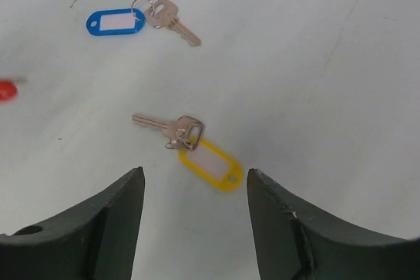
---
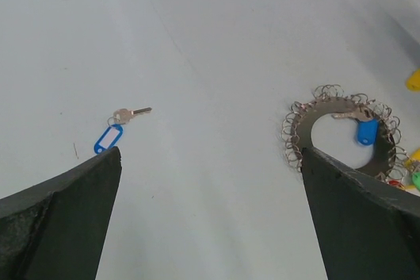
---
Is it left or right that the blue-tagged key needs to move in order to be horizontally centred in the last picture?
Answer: left
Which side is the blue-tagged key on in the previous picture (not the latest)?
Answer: left
